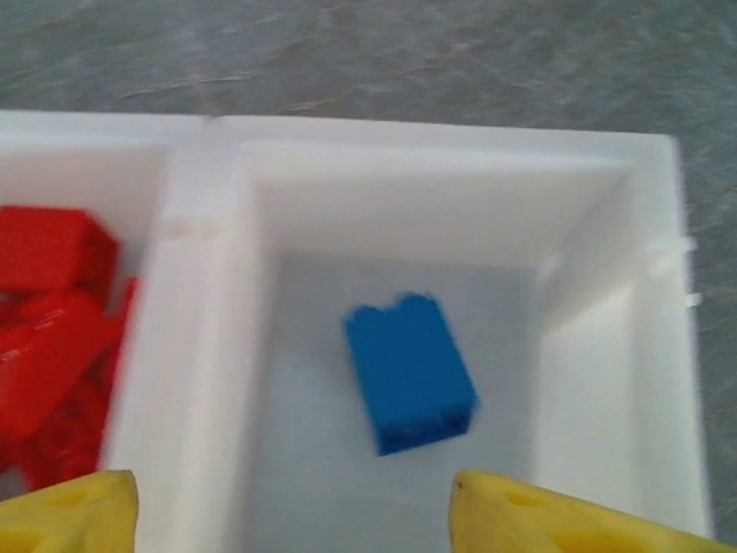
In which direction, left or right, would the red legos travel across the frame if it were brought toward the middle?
right
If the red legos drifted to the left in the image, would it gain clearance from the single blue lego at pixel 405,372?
yes
